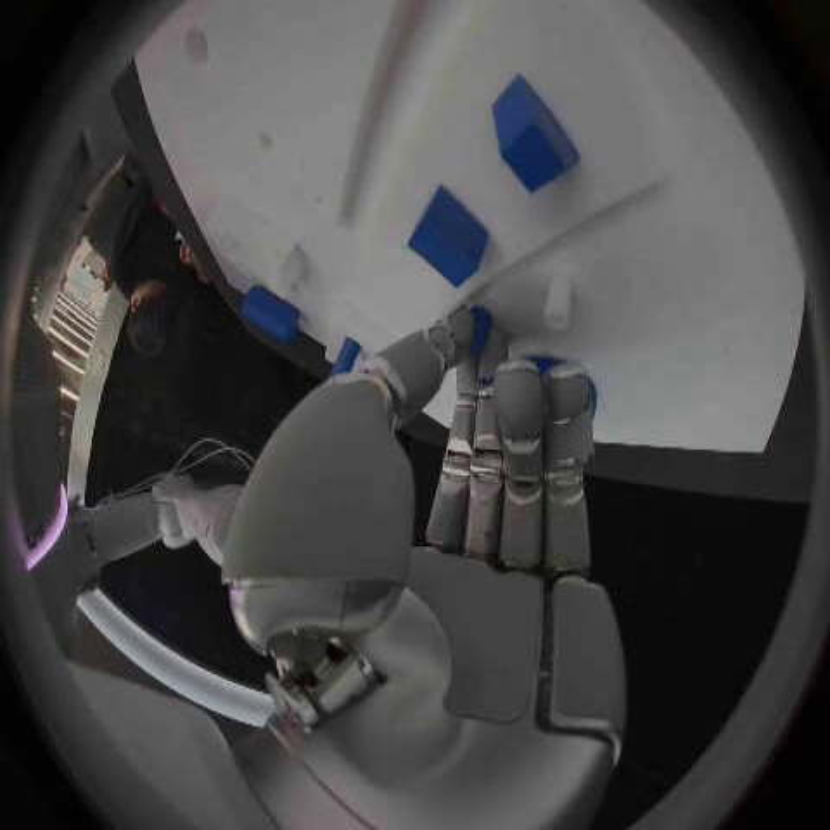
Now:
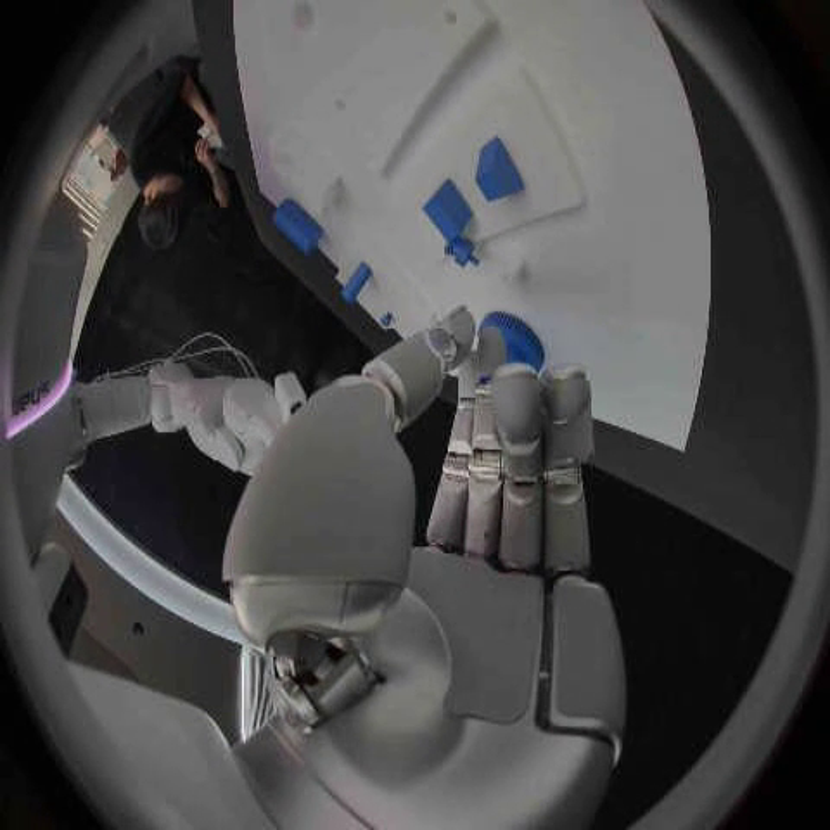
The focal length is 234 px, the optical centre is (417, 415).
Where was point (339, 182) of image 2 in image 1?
[298, 249]
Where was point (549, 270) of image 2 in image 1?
[606, 288]
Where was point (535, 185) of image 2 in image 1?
[592, 152]
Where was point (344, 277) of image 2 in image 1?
[333, 355]
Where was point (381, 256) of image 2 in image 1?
[367, 325]
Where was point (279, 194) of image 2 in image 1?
[245, 281]
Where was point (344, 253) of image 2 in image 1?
[326, 330]
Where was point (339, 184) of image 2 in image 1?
[298, 251]
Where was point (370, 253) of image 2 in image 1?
[354, 324]
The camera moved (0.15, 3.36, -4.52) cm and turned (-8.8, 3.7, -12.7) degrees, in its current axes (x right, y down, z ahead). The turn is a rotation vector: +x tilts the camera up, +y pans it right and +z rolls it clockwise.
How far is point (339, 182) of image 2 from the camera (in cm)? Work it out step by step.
Same point in image 1: (298, 249)
Lens distortion: too large to triangulate
Depth by eye ≈ 15.5 cm
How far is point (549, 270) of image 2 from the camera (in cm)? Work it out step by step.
Same point in image 1: (606, 288)
Lens distortion: too large to triangulate
Depth by eye ≈ 11.2 cm
